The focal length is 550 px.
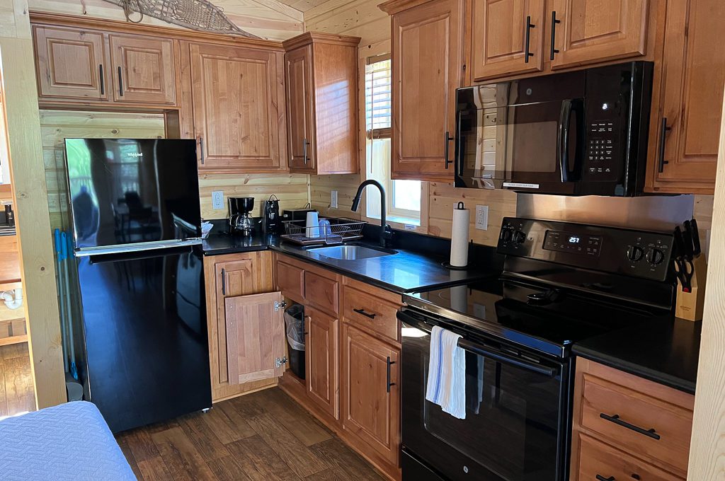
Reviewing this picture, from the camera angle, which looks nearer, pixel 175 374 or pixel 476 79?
pixel 476 79

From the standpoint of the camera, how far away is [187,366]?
3.12m

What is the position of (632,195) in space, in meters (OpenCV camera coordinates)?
(0.82, -0.14, 1.67)

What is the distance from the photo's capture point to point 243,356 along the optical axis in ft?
10.7

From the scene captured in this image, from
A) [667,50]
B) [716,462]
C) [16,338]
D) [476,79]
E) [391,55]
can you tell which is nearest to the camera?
[716,462]

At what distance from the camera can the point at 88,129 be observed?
10.6 ft

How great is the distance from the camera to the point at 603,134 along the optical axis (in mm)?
1698

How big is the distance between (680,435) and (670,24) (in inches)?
43.8

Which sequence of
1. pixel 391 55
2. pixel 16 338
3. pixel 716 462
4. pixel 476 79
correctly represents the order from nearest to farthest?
pixel 716 462, pixel 476 79, pixel 391 55, pixel 16 338

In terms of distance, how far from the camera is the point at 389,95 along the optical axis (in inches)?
125

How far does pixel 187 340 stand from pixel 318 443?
3.08 feet

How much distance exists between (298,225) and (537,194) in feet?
6.16

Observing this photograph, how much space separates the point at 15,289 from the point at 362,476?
321cm

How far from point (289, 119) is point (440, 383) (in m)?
2.20

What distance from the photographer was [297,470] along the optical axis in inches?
103

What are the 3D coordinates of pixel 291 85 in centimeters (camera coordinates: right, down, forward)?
(-46, -100, 351)

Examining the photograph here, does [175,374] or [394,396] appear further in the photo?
[175,374]

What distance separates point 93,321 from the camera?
112 inches

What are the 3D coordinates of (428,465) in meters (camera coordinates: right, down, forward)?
(0.26, 0.89, 2.17)

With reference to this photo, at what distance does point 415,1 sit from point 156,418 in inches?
100

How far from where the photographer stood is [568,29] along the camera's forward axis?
1810 millimetres

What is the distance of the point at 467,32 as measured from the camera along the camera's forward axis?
2213 millimetres

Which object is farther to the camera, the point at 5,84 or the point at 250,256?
the point at 250,256
